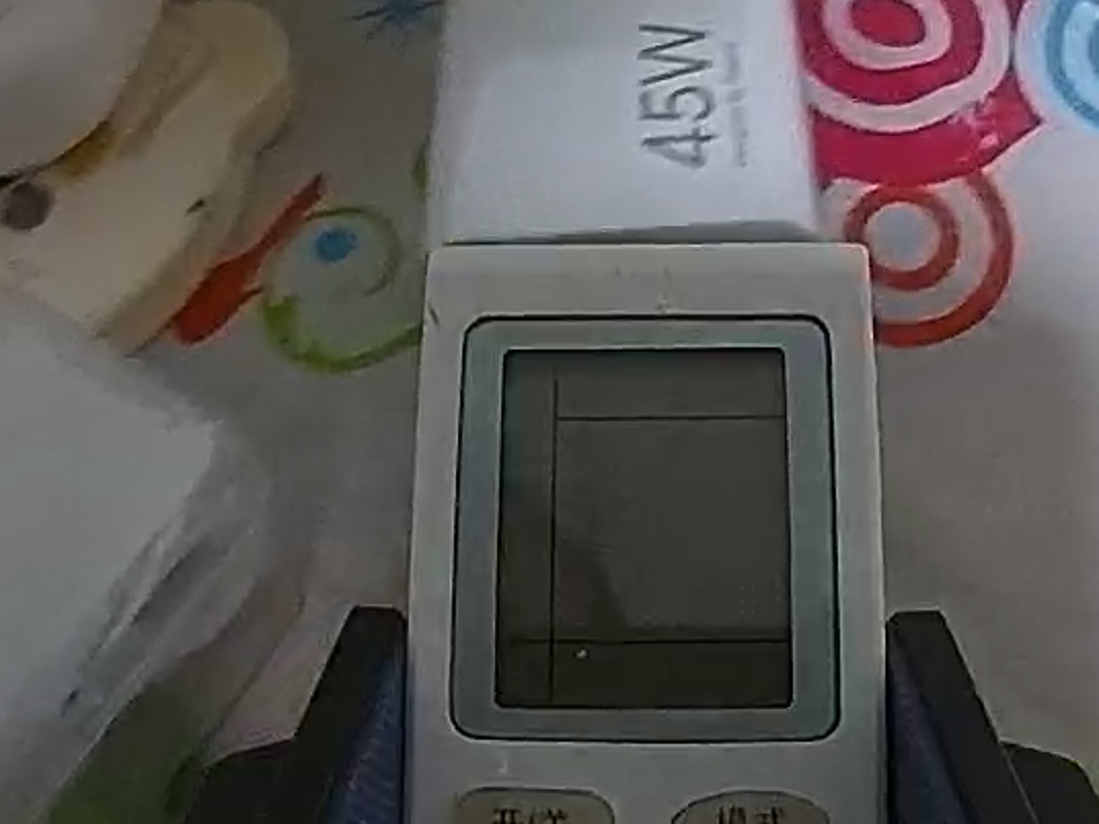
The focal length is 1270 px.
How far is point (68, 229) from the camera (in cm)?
17.0
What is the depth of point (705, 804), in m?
0.10
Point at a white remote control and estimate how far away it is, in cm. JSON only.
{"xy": [650, 473], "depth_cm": 11.8}
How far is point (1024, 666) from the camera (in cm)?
13.8
